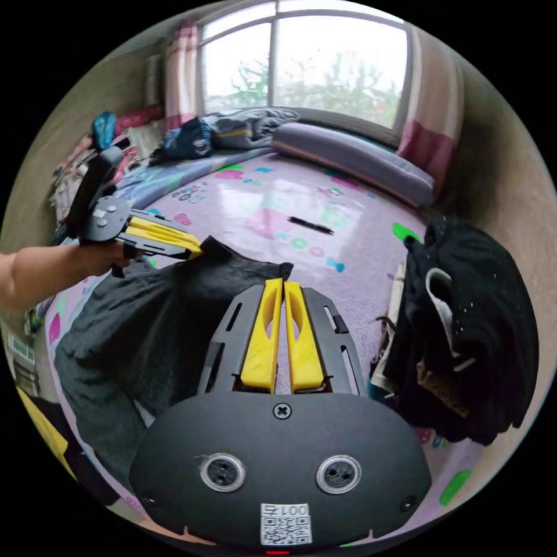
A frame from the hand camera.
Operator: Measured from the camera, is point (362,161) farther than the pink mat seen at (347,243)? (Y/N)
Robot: Y
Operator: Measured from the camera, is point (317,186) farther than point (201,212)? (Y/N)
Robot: Y
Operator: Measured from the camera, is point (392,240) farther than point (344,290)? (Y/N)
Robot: Y
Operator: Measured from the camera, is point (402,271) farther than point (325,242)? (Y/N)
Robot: N
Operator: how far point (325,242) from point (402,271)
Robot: Approximately 10 inches.
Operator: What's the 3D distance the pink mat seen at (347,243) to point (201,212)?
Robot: Close to 22 inches.
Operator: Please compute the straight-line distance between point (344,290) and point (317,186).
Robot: About 24 inches.
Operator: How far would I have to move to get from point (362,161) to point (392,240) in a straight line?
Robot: The distance is about 24 inches.
